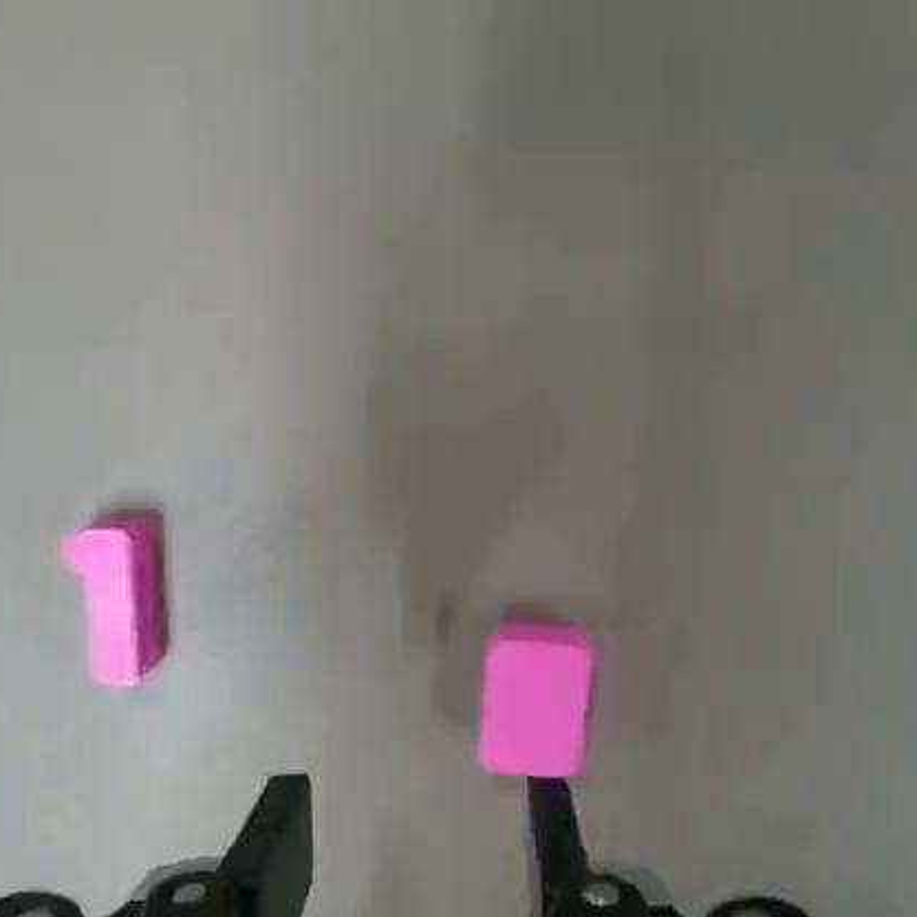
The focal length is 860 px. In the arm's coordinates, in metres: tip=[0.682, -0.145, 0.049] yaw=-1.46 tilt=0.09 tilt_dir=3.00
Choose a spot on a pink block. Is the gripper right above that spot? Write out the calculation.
Pink block: pixel (538, 699)
Going straight down, the gripper lands at: (440, 707)
Offset right in the image ≈ 0.023 m
Offset up in the image ≈ 0.008 m
Image right, in the arm's axes = (cos(yaw), sin(yaw)) = (cos(-1.46), sin(-1.46)) = (0.111, -0.994)
Image up, in the arm's axes = (-sin(yaw), cos(yaw)) = (0.994, 0.111)
Move = offset right · image right + offset up · image up = 0.023 · (0.111, -0.994) + 0.008 · (0.994, 0.111) = (0.011, -0.022) m
Target = tip + move = (0.682, -0.145) + (0.011, -0.022) = (0.693, -0.167) m
Distance to move = √(0.011² + (-0.022)²) = 0.025 m
Lined up (within 0.02 m)? 0.025 ≥ 0.02, so no
